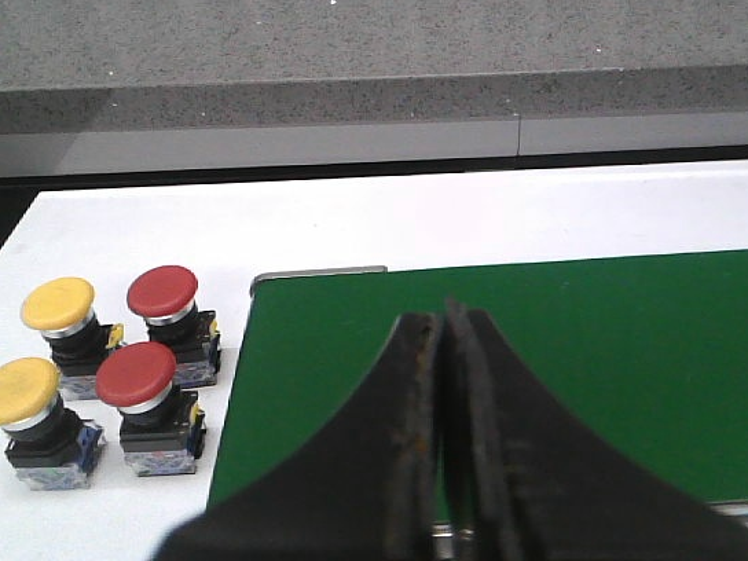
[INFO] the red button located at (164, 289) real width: 3.7 cm
